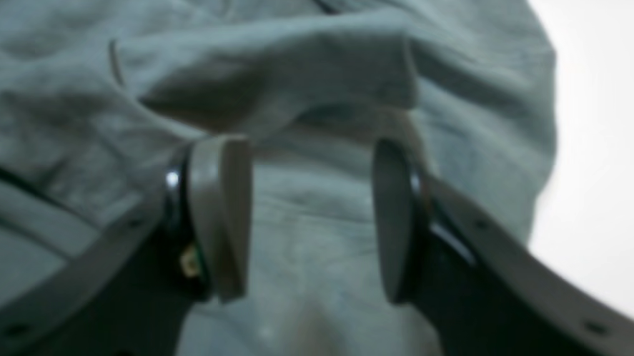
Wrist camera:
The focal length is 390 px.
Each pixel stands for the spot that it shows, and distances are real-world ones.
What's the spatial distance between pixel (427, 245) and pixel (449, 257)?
0.9cm

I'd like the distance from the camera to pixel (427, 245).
8.8cm

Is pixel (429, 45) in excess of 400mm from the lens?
no

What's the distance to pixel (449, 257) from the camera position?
8.0cm

